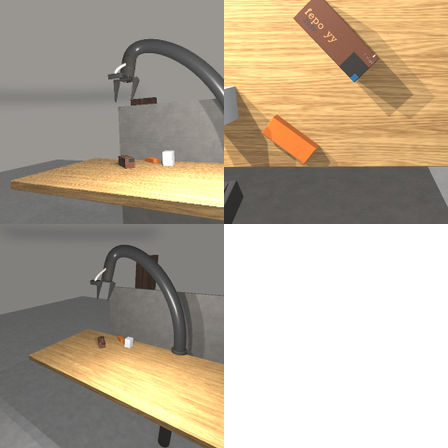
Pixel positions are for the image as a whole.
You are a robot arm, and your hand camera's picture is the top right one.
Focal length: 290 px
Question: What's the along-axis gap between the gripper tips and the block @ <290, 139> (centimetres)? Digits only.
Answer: 21.9

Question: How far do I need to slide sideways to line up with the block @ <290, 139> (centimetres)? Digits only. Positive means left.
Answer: 9.5

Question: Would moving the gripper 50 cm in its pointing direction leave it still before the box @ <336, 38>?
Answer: no

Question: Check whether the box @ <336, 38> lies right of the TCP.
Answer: no

